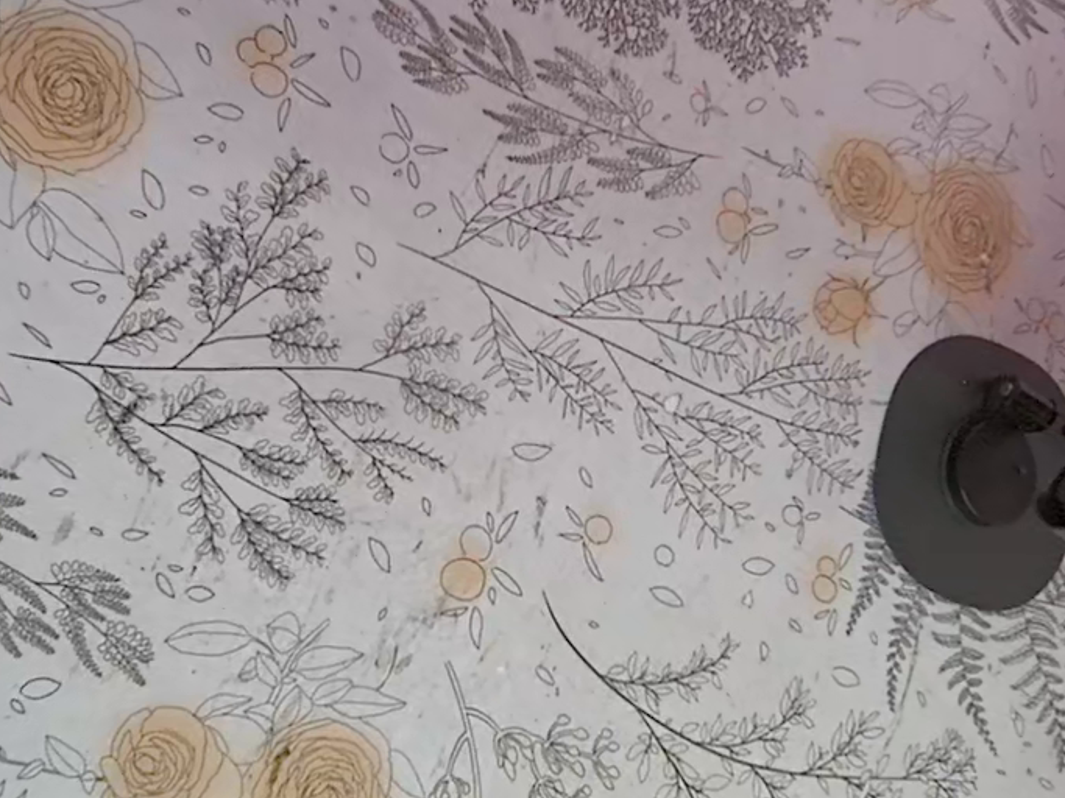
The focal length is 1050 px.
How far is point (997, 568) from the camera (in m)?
0.34
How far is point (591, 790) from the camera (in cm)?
29.2
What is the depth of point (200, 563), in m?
0.26
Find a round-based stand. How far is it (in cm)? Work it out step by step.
Pixel: (978, 441)
Edges: (958, 602), (986, 340)
Size in the image = √((986 - 958)² + (602 - 340)²) = 263 px
Actual size ≈ 8.0 cm
Distance from the camera = focal length · actual size / size in the image = 1050 · 8.0 / 263 = 31.9 cm
